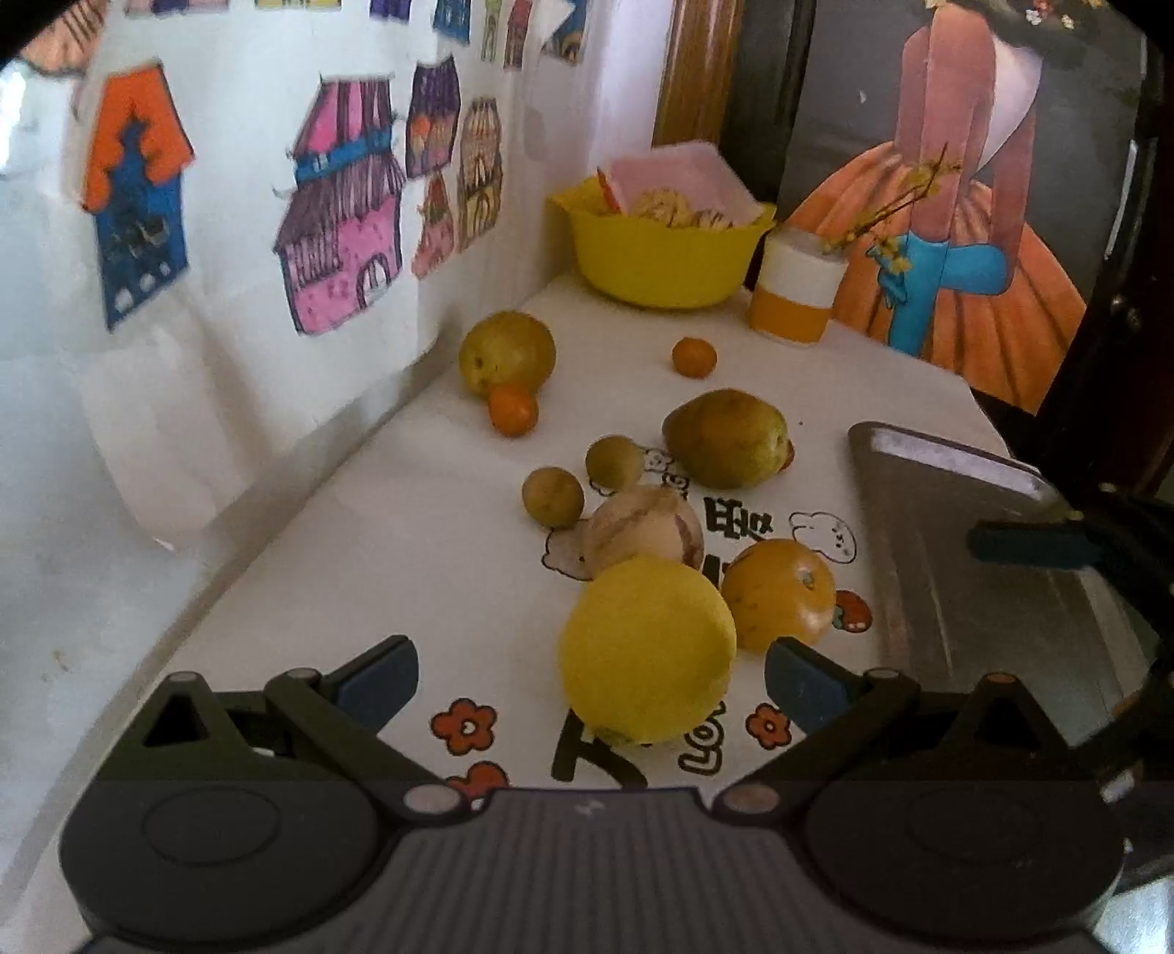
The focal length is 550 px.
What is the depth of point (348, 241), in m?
0.197
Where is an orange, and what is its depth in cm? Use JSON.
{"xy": [511, 405], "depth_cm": 28.5}
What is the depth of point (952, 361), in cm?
74.7
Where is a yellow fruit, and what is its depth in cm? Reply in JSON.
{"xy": [650, 643], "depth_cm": 14.4}
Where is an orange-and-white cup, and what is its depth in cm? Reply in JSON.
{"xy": [800, 279], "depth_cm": 43.5}
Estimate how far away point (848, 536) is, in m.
0.272
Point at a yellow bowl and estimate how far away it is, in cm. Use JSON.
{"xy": [646, 263], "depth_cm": 42.7}
